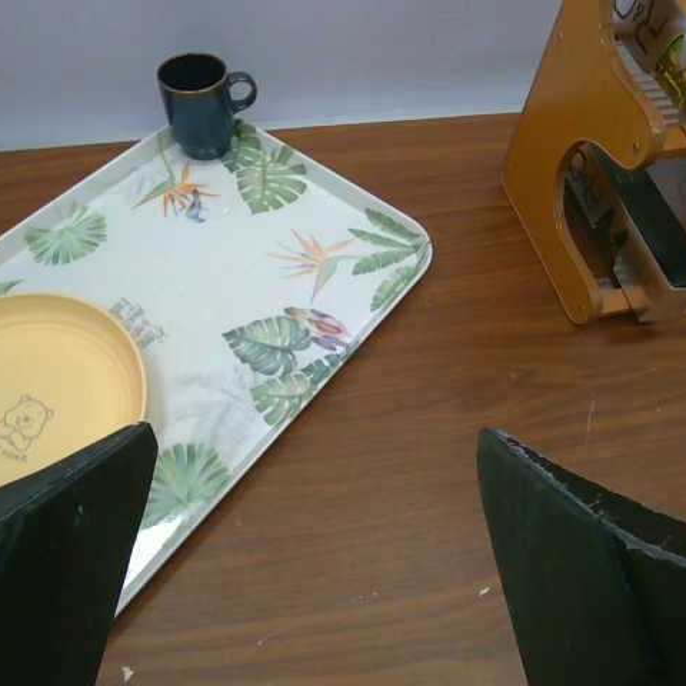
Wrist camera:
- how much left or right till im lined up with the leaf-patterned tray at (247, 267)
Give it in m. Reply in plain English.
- Laterally, the leaf-patterned tray at (247, 267) lies away from the gripper tips by 0.07 m left.
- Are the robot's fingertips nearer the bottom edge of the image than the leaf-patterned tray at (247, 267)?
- Yes.
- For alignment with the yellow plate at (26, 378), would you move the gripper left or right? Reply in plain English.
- To center on the yellow plate at (26, 378), the arm must translate left.
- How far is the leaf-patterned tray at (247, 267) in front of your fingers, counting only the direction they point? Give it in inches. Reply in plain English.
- In the pointing direction, the distance still to close between the jaws and the leaf-patterned tray at (247, 267) is 12 in.
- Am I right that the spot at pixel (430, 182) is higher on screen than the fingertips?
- Yes.
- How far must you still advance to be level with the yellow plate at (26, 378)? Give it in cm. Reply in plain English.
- In the pointing direction, the distance still to close between the jaws and the yellow plate at (26, 378) is 18 cm.
